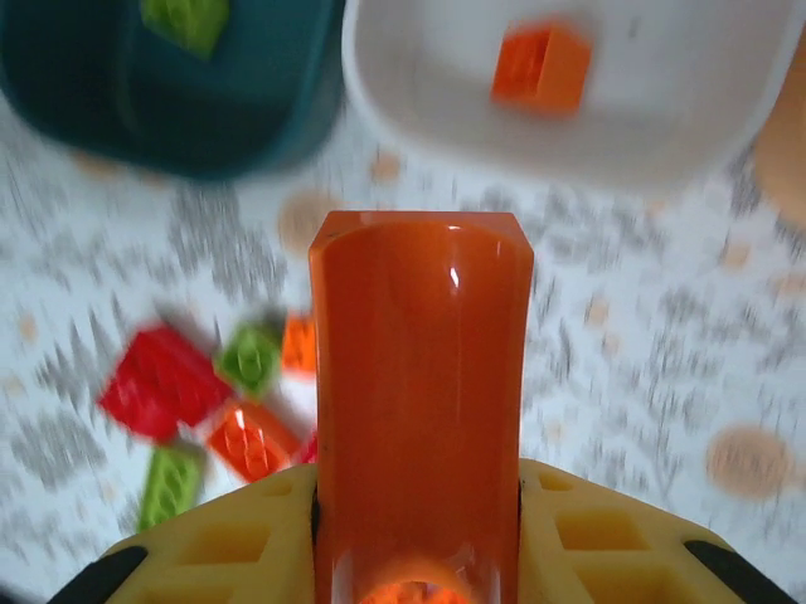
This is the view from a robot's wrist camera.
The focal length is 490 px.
* **width (the small green lego at (247, 364)) (millimeters):** 31
* **the orange oblong lego at (544, 59)–the white rounded plastic tub at (686, 74) distance (millimeters):** 69
* **the orange oblong lego at (544, 59) range from camera (millimeters):** 219
* **closer: the curved orange plastic lego at (421, 295) or the dark teal plastic tub at (88, 76):** curved orange plastic lego
